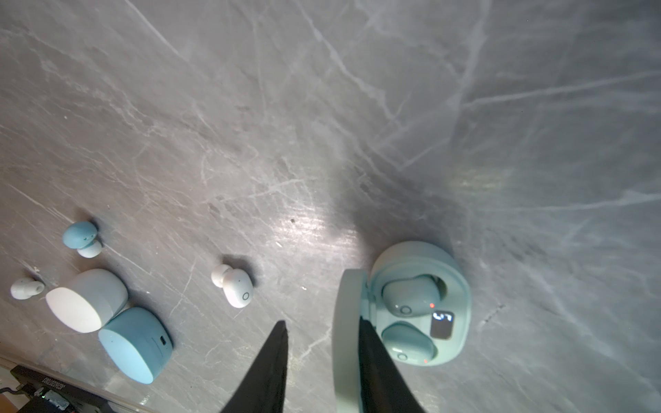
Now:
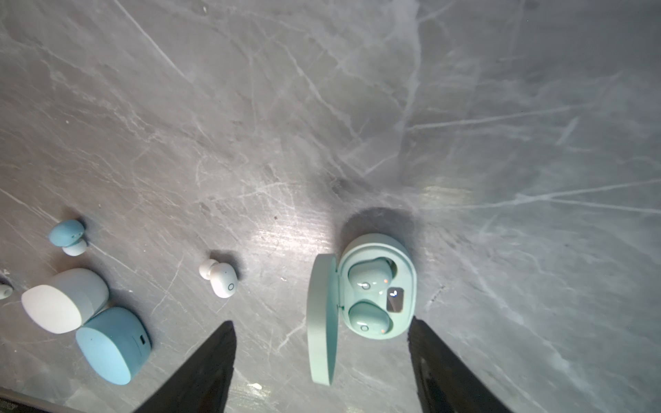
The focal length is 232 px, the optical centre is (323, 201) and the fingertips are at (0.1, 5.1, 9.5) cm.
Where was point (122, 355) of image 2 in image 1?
[142, 357]
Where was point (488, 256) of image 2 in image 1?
[569, 272]
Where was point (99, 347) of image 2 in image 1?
[120, 348]
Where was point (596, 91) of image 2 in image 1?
out of view
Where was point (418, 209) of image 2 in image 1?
[474, 211]
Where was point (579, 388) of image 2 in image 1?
out of view
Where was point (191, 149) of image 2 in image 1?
[194, 143]
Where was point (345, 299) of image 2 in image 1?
[377, 319]
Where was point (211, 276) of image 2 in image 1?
[223, 283]
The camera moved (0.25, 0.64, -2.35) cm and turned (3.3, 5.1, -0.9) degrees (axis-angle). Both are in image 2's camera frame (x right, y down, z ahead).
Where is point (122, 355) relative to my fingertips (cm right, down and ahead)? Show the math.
Match in image 1: (142, 357)
Lens distortion: small
Corrected for the turn = (142, 357) rotated by (-3.3, -5.1, 0.9) degrees = (94, 388)
Disparity in y = 388 − 355 = 33 px
Pixels from centre = 388 − 201 = 187 px
Depth = (focal length × move down − pixels from centre × move ahead) ÷ disparity = (232 × 0.64 − 187 × (-2.35)) ÷ 33 = (148.48 − (-439.45)) ÷ 33 = 587.93 ÷ 33 = 17.8 cm
Right of the camera ≈ -15.5 cm
Down from the camera ≈ 11.0 cm
From the fingertips = (right, down, depth) − fingertips = (-15.5, 11.0, 17.8) − (0.1, 5.1, 9.5) = (-15.6, 5.9, 8.3) cm
Between the fingers? no
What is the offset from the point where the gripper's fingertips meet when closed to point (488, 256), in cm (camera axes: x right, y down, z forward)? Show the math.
Match in image 1: (569, 272)
Lens distortion: small
Corrected for the turn = (569, 272) rotated by (-3.3, -5.1, 0.9) degrees = (532, 284)
Disparity in x = 532 − 488 = 44 px
Pixels from centre = 532 − 323 = 209 px
Depth = (focal length × move right − pixels from centre × move ahead) ÷ disparity = (232 × 0.25 − 209 × (-2.35)) ÷ 44 = (58 − (-491.15)) ÷ 44 = 549.15 ÷ 44 = 12.5 cm
Right of the camera ≈ 8.9 cm
Down from the camera ≈ 2.8 cm
From the fingertips = (right, down, depth) − fingertips = (8.9, 2.8, 12.5) − (0.1, 5.1, 9.5) = (8.8, -2.3, 3.0) cm
Between the fingers? no
